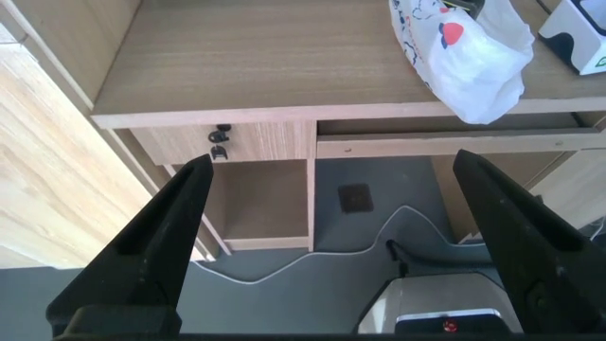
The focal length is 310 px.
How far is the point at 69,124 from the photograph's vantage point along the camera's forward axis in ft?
1.498

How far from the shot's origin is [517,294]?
0.096 m

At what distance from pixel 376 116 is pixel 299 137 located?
130 millimetres

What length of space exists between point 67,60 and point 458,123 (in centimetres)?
59.0

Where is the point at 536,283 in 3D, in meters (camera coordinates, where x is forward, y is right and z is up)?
(0.085, 0.062, -0.028)

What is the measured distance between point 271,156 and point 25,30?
0.356m

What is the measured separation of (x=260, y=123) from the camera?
49.3 centimetres

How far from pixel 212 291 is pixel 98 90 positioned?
2.396 feet

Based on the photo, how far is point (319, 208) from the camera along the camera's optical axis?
1158mm

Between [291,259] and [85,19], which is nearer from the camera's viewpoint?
[85,19]

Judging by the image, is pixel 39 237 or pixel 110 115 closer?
pixel 110 115

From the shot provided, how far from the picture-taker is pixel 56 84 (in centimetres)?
39.7

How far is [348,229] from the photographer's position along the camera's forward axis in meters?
1.115

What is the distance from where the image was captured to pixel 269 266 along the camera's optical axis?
1.049 meters

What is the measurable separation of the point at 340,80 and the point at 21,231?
0.842m

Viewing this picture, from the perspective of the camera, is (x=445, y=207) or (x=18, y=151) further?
(x=445, y=207)

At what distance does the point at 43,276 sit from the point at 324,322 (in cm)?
94.5

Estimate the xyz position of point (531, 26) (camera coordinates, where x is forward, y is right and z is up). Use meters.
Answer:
(0.549, 0.393, 0.266)

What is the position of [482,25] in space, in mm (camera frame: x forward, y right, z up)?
(516, 291, 254)

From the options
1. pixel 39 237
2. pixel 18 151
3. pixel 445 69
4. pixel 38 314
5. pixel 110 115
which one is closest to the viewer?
pixel 445 69

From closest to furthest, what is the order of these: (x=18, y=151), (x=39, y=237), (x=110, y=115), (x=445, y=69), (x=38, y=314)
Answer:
(x=445, y=69)
(x=110, y=115)
(x=18, y=151)
(x=39, y=237)
(x=38, y=314)

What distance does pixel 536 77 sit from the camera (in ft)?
1.590

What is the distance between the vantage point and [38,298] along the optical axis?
1.023m
